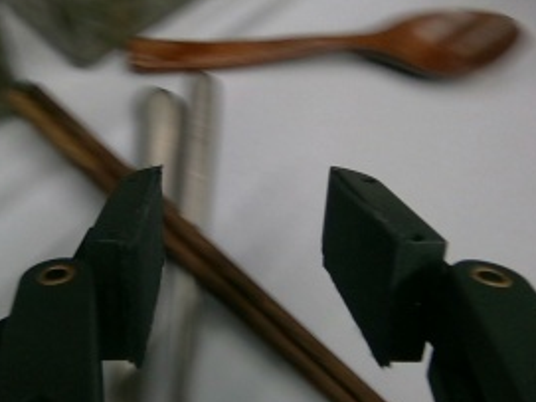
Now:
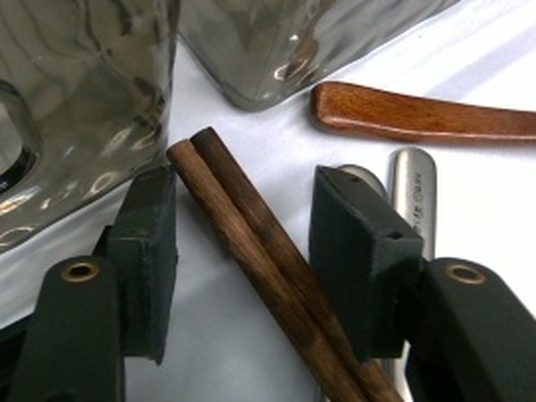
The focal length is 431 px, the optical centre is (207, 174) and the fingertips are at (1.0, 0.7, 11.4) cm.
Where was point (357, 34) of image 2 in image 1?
[149, 2]
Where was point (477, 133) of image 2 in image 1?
[248, 59]
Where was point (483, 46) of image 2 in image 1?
[253, 2]
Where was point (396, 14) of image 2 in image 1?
out of view
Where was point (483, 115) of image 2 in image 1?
[251, 47]
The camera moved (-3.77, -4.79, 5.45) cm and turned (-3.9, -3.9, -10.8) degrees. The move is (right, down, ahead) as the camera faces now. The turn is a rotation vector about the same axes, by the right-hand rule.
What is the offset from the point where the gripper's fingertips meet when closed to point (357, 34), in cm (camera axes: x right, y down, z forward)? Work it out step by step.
Same point in image 1: (149, 2)
Lens distortion: small
With the camera's turn undone = (149, 2) rotated by (3.9, 3.9, 10.8) degrees = (214, -37)
Shift in x = 214 - 357 = -143 px
Pixels from centre = 214 - 207 = 7 px
Depth = (focal length * move right - pixels from centre * move ahead) / shift = (431 * (-3.77) - 7 * 5.45) / (-143) = (-1624.87 - 38.15) / (-143) = -1663.02 / (-143) = 11.6 cm
Right of the camera = (x - centre x) * depth / focal length = (357 - 207) * 11.6 / 431 = 4.0 cm
Down from the camera = (y - centre y) * depth / focal length = (34 - 174) * 11.6 / 431 = -3.8 cm
Offset = (right, down, depth) - fingertips = (4.0, -3.8, 11.6) - (1.0, 0.7, 11.4) = (3.0, -4.5, 0.2) cm
Would closing now pinch that exact spot? no
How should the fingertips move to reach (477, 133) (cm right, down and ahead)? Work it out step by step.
Same point in image 1: (248, 59)
Lens distortion: small
With the camera's turn undone = (248, 59) rotated by (3.9, 3.9, 10.8) degrees = (303, 39)
Shift in x = 303 - 477 = -174 px
Pixels from centre = 303 - 207 = 96 px
Depth = (focal length * move right - pixels from centre * move ahead) / shift = (431 * (-3.77) - 96 * 5.45) / (-174) = (-1624.87 - 523.2) / (-174) = -2148.07 / (-174) = 12.3 cm
Right of the camera = (x - centre x) * depth / focal length = (477 - 207) * 12.3 / 431 = 7.7 cm
Down from the camera = (y - centre y) * depth / focal length = (133 - 174) * 12.3 / 431 = -1.2 cm
Offset = (right, down, depth) - fingertips = (7.7, -1.2, 12.3) - (1.0, 0.7, 11.4) = (6.7, -1.9, 0.9) cm
Would closing now pinch that exact spot? no
